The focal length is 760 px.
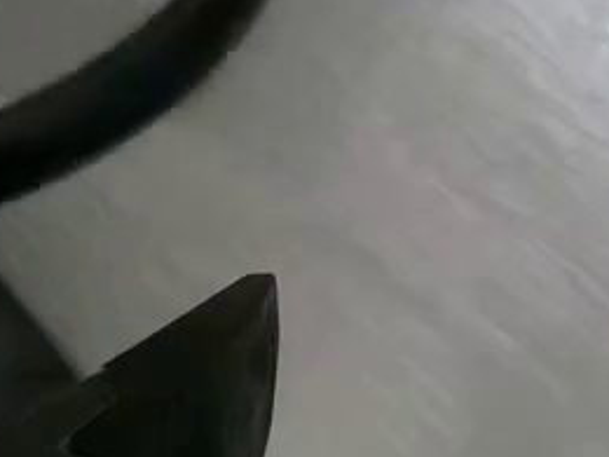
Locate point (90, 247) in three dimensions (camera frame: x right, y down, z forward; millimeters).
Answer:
(-72, 6, 269)

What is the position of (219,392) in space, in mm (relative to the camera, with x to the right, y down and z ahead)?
(-9, 17, 83)

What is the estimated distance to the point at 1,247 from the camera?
29.4 centimetres

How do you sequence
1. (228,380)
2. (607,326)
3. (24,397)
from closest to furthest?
(228,380) < (607,326) < (24,397)

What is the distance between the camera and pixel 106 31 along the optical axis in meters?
0.196

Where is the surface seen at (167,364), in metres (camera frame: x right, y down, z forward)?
(-0.013, 0.013, 0.079)

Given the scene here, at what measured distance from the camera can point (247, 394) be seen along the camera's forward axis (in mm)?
92

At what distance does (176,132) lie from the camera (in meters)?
0.248

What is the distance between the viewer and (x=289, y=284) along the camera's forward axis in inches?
8.76

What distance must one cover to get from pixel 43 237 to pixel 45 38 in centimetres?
11.3

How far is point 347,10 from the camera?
214mm

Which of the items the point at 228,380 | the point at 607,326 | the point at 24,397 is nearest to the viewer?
the point at 228,380

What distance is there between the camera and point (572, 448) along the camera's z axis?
17.7 centimetres

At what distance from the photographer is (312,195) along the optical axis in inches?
8.63

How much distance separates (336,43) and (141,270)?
0.099 metres

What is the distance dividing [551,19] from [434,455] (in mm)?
115

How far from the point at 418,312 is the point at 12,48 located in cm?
11.8

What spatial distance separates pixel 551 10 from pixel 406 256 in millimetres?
74

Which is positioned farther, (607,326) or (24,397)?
(24,397)

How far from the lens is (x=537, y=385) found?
0.182m

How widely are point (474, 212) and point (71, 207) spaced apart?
149 millimetres

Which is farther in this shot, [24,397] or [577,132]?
[24,397]

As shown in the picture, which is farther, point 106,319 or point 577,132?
point 106,319
